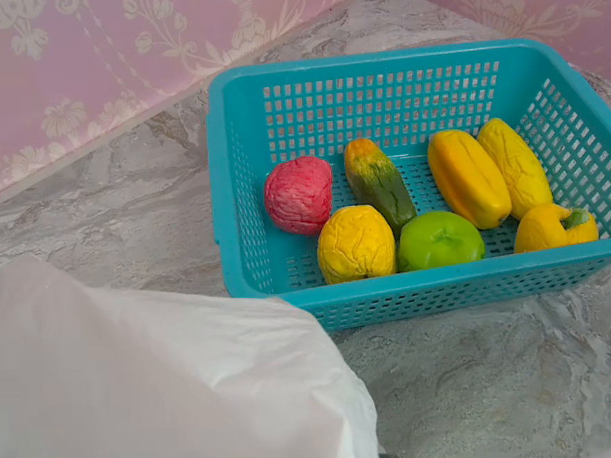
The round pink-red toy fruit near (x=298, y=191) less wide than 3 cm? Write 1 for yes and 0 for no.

0

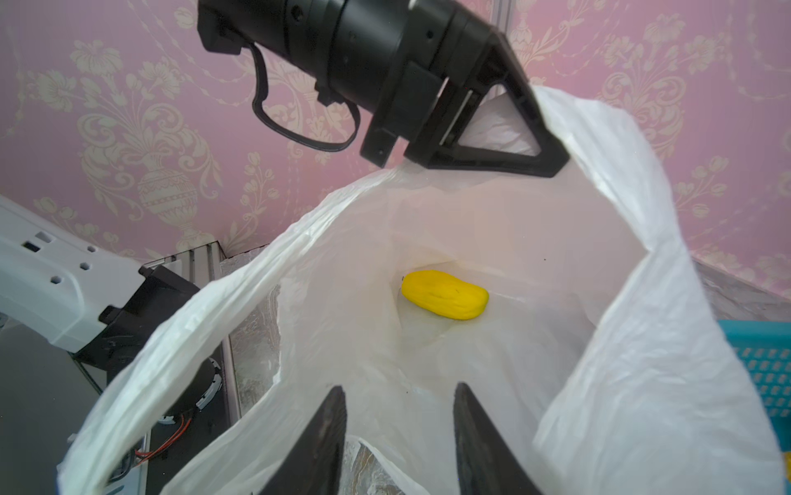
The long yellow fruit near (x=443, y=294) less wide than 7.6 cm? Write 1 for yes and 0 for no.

1

